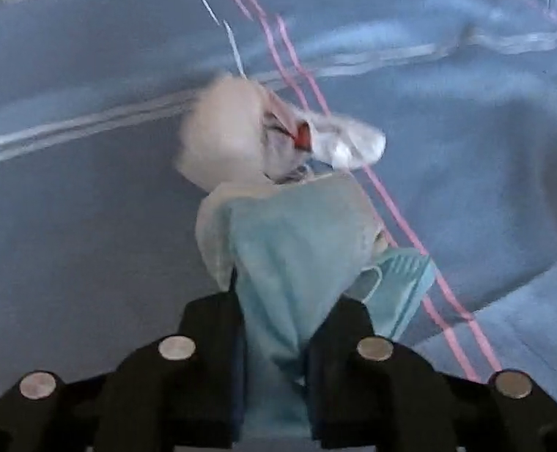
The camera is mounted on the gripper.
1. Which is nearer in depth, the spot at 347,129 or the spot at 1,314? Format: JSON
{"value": "spot at 1,314"}
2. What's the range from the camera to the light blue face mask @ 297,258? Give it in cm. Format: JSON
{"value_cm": 9.6}
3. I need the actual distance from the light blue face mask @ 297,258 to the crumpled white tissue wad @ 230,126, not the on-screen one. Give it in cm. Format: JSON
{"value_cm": 13.9}
